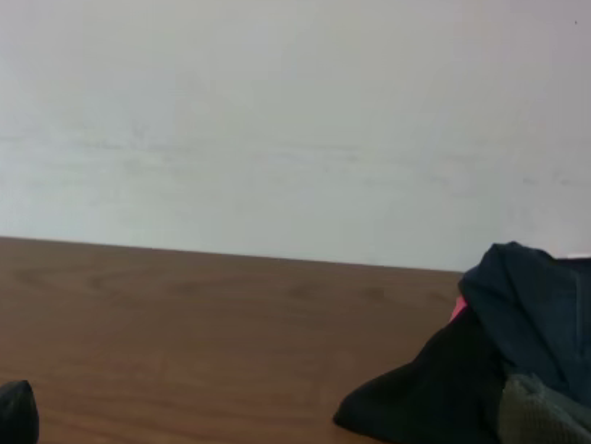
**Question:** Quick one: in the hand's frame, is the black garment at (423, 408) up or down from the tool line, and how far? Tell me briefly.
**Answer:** It's 7.6 inches down in the gripper's frame.

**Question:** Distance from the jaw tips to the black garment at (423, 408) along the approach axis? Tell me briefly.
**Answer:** Around 8.1 inches to go.

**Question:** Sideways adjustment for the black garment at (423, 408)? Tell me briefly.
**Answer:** Approximately 4.8 inches right.

